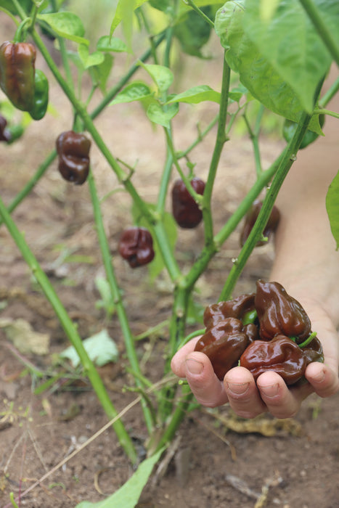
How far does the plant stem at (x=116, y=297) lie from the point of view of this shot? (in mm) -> approx. 724 millimeters
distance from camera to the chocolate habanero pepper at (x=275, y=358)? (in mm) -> approx. 527 millimeters
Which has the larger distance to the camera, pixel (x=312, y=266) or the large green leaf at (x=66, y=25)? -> pixel (x=312, y=266)
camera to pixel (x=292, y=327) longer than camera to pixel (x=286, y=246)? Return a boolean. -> false
